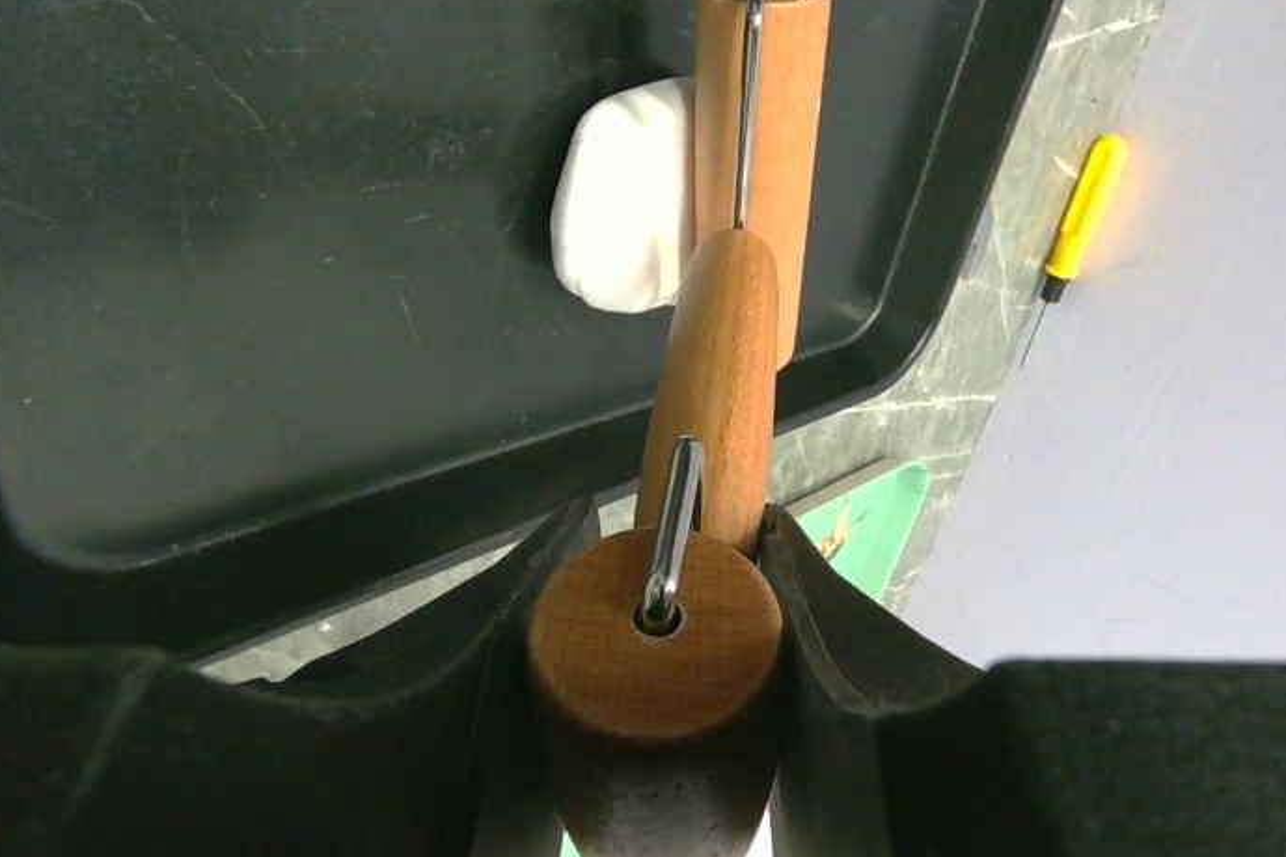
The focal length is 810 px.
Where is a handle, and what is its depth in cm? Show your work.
Pixel: (718, 369)
Opposite edges: (660, 379), (772, 398)
Span in the image = √((772 - 660)² + (398 - 379)²) = 114 px
Actual span ≈ 2.2 cm
Distance from the camera = focal length · actual span / span in the image = 810 · 2.2 / 114 = 15.6 cm
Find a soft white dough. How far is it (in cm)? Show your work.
Pixel: (625, 192)
Opposite edges: (621, 94), (621, 312)
Span in the image = 312 - 94 = 218 px
Actual span ≈ 5.7 cm
Distance from the camera = focal length · actual span / span in the image = 810 · 5.7 / 218 = 21.2 cm
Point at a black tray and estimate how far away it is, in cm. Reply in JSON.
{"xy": [261, 377], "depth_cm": 18.1}
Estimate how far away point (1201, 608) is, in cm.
50.1
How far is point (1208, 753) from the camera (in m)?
0.031
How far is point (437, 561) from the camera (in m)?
0.220
